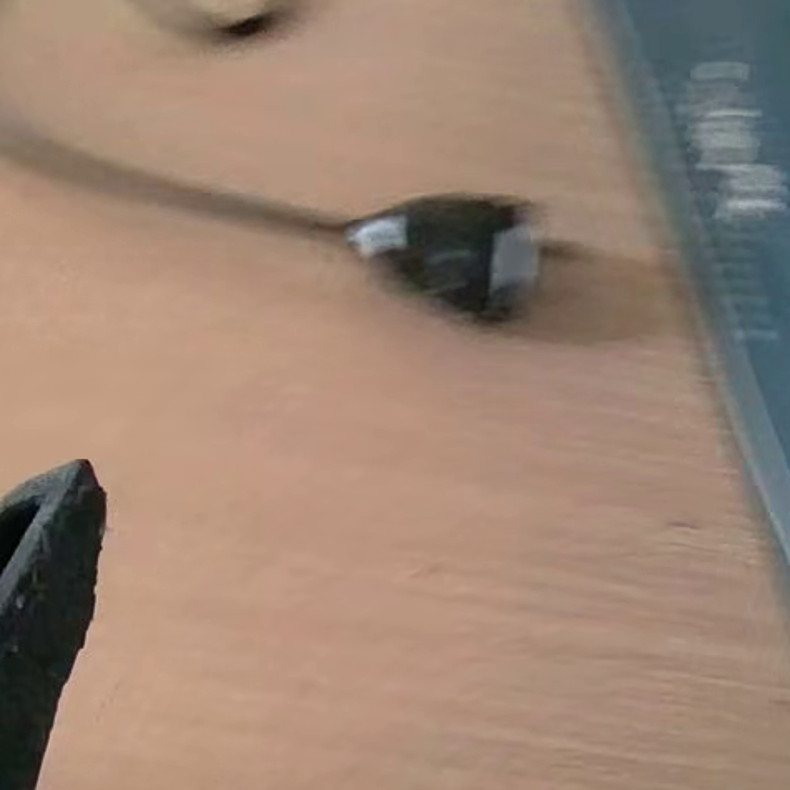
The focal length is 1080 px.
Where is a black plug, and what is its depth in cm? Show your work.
Location: (458, 248)
Opposite edges: (353, 247), (537, 263)
Size in the image = sqrt((537 - 353)^2 + (263 - 247)^2) = 185 px
True size: about 5.0 cm
Distance = focal length * true size / size in the image = 1080 * 5.0 / 185 = 29.2 cm
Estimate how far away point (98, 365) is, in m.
0.27
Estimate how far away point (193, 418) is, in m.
0.26
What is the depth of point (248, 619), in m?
0.24
